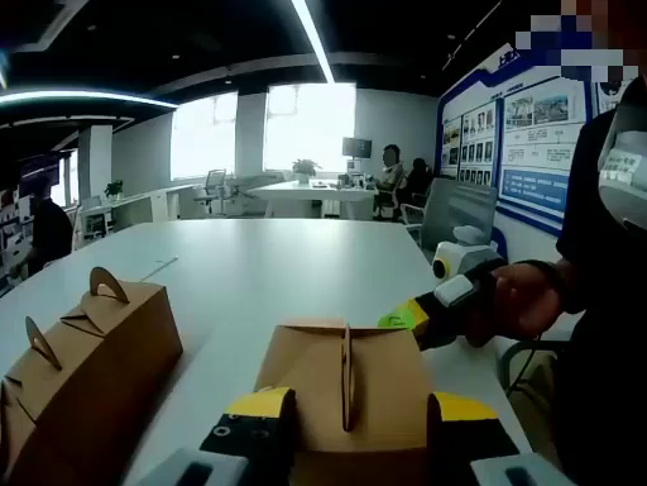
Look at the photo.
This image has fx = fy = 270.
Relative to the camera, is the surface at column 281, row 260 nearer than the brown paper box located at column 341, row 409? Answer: No
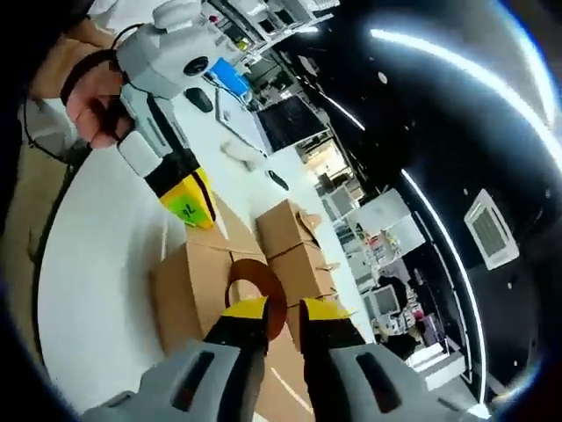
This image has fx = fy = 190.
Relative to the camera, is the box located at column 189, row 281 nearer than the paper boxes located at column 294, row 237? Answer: Yes
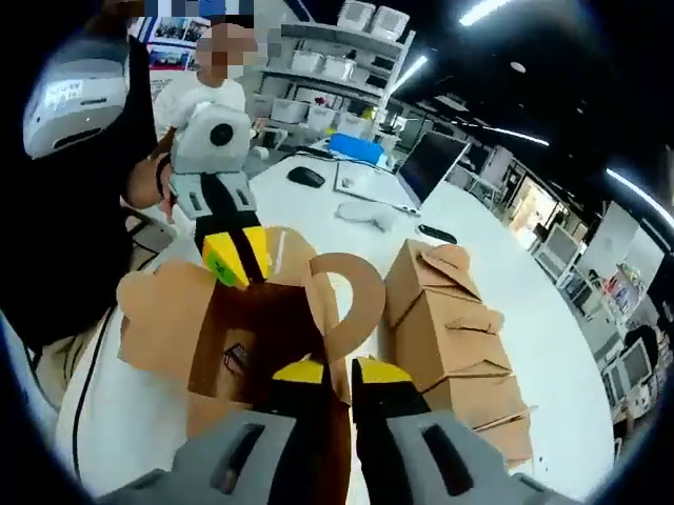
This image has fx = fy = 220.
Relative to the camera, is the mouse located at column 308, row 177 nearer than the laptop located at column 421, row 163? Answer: Yes
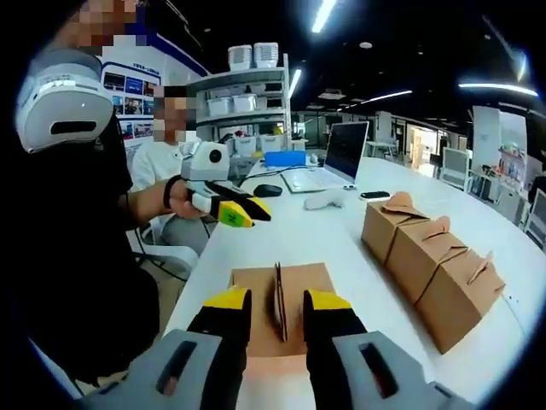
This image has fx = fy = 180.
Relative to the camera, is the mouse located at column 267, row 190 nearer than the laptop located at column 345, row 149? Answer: Yes
